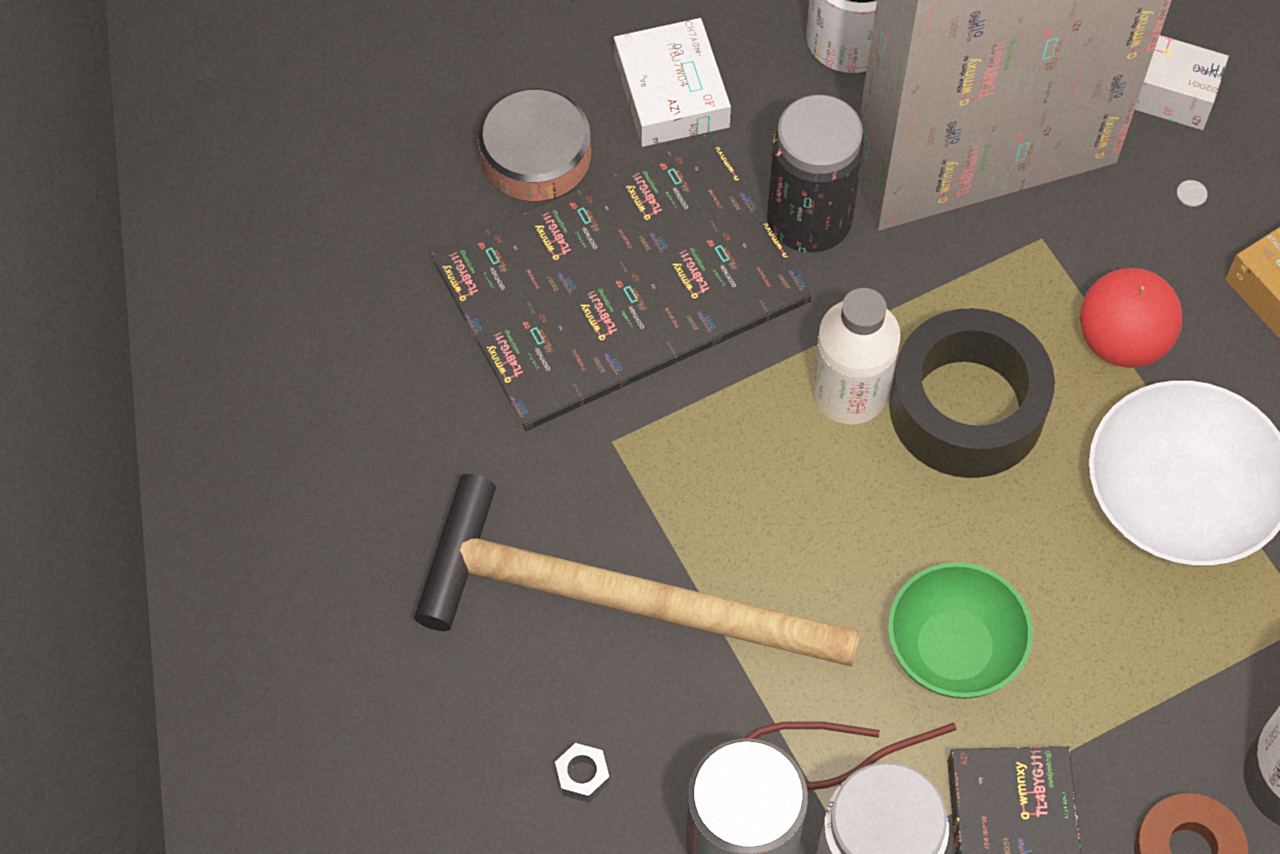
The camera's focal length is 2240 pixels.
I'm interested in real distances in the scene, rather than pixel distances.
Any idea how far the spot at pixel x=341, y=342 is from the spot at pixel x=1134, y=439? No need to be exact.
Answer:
2 feet
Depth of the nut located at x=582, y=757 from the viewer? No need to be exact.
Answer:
5 feet
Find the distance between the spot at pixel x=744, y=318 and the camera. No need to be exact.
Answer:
5 feet
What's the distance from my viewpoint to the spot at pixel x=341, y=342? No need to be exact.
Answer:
5 feet
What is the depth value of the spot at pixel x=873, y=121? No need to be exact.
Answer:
5 feet
